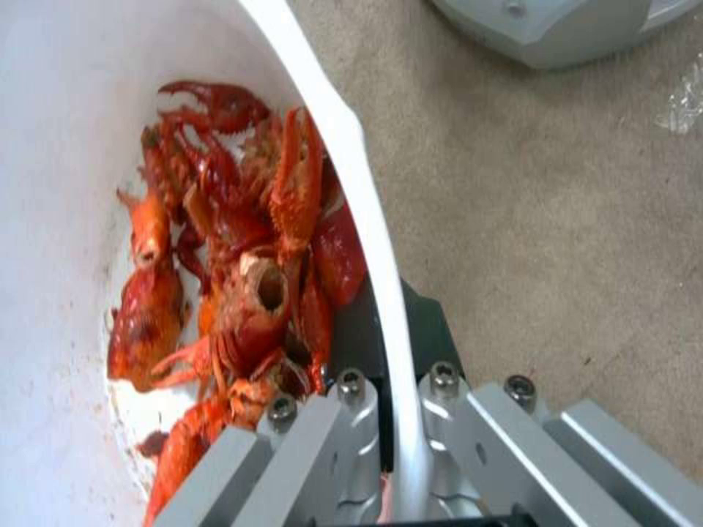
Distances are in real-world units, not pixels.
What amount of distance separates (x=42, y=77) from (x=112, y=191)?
1.96 inches

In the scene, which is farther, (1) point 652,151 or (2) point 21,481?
(1) point 652,151

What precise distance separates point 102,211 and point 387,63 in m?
0.653

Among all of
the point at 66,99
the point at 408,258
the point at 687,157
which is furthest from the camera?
the point at 408,258

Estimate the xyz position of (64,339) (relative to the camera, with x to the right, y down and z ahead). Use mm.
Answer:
(-162, 32, 200)

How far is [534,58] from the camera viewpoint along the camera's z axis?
0.555 m

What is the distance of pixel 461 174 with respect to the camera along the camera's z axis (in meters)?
0.678

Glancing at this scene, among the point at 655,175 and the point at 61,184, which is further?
the point at 655,175

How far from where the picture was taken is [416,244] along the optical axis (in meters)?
0.723

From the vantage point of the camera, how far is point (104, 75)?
177mm

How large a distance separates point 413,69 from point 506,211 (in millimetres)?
281

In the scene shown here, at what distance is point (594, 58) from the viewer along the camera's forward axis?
1.826 ft

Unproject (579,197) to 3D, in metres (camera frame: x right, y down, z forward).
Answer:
(0.377, -0.082, 0.589)

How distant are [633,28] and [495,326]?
1.280 feet

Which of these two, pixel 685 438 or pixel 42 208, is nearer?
pixel 42 208

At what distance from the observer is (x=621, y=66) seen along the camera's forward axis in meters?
0.559

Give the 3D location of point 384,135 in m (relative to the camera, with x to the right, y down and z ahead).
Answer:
(0.069, -0.203, 0.753)

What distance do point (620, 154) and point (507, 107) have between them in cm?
18.3

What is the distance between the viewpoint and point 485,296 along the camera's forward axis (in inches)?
25.98

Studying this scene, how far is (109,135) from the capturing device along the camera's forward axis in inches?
7.45

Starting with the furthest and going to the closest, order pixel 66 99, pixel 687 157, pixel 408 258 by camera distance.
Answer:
pixel 408 258, pixel 687 157, pixel 66 99

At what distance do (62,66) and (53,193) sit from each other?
0.051 m

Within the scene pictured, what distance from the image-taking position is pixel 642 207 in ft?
1.806
